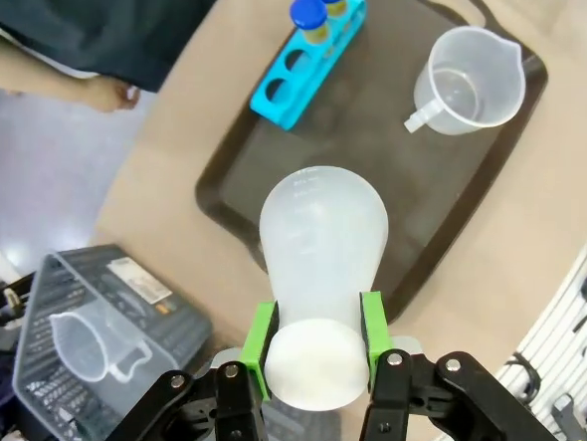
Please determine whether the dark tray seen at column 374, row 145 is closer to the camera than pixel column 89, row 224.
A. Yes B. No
A.
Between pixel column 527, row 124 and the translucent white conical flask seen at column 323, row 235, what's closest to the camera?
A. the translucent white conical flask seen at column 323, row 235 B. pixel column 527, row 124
A.
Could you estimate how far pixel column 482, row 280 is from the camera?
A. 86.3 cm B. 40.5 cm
B.
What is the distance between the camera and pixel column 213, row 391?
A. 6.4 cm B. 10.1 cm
B.
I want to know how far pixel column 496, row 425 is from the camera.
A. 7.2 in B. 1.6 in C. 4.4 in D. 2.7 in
D.
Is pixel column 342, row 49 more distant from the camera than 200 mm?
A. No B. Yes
B.
